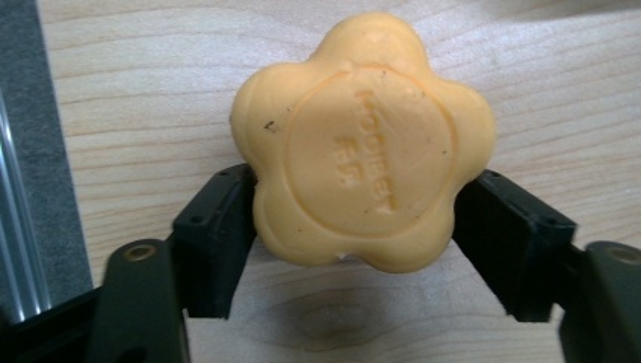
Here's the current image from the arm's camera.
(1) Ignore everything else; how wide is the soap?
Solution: 5.3 centimetres
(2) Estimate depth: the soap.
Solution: 7.2 centimetres
